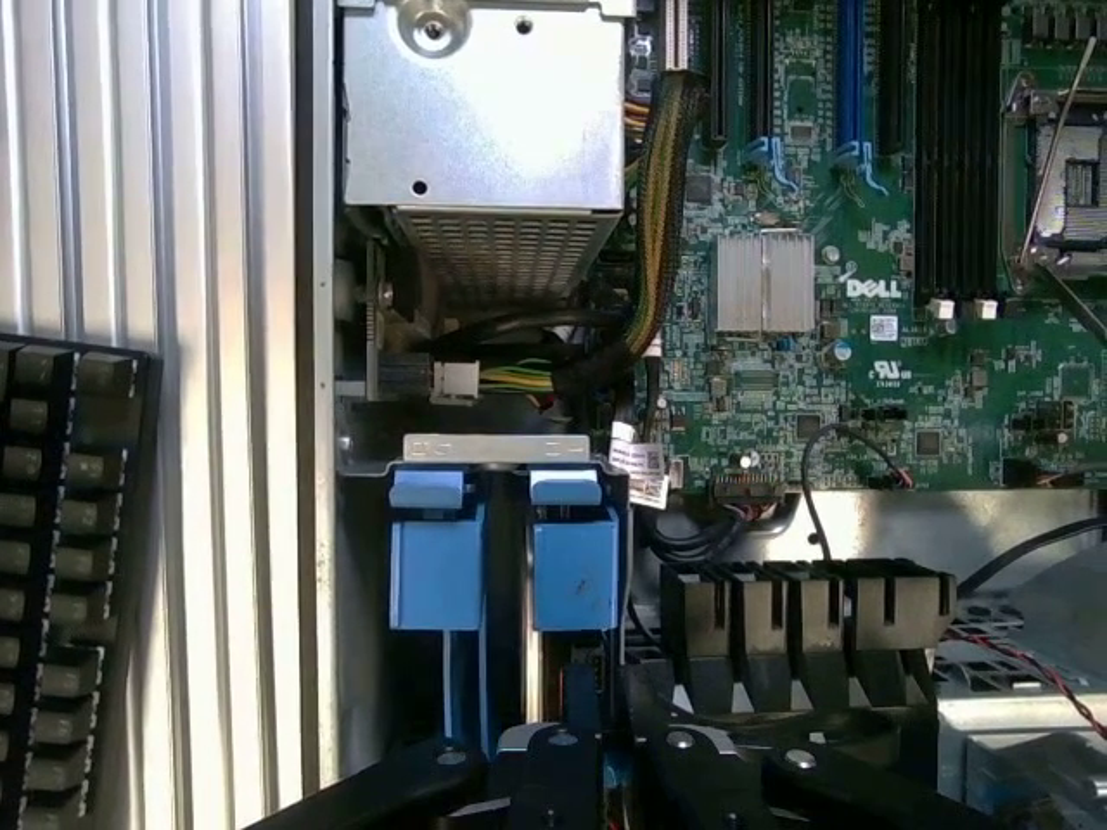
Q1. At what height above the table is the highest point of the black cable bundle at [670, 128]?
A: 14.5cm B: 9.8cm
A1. B: 9.8cm

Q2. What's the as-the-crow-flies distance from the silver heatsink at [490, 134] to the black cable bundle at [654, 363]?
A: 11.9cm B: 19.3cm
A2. A: 11.9cm

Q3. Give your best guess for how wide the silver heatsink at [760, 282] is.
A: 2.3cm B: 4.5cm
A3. B: 4.5cm

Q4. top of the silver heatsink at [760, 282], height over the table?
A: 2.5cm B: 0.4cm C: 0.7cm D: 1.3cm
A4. A: 2.5cm

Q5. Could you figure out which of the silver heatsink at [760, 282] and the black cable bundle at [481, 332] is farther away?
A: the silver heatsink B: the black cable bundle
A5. A: the silver heatsink

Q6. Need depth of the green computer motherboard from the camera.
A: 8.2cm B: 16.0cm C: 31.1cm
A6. C: 31.1cm

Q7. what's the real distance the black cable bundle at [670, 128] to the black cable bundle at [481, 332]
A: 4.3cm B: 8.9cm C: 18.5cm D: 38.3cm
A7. B: 8.9cm

